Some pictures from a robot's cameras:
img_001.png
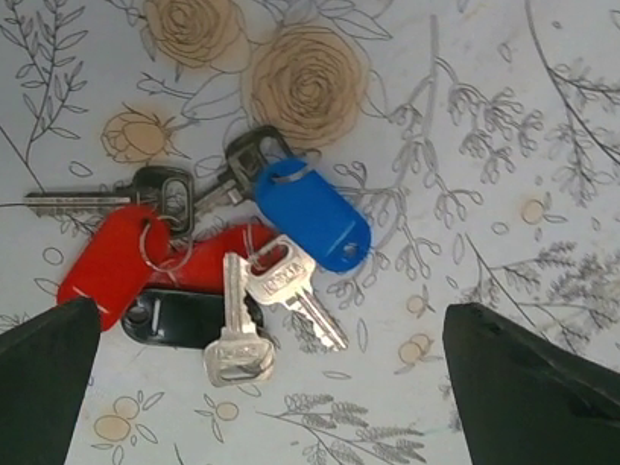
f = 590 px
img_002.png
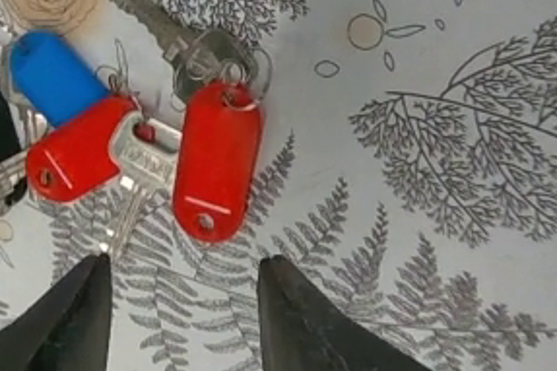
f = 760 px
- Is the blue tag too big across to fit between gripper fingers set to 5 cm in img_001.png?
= nope
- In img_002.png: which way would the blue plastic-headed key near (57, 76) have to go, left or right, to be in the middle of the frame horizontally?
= right
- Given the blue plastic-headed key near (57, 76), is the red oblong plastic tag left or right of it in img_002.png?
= right
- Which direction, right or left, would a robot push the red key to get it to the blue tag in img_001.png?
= right
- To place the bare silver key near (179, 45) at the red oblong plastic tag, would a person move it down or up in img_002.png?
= down
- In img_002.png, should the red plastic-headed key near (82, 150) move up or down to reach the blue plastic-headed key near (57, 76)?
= up
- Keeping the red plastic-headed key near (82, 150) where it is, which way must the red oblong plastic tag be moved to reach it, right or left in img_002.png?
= left
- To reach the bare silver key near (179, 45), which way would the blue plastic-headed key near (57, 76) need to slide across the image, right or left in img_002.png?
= right
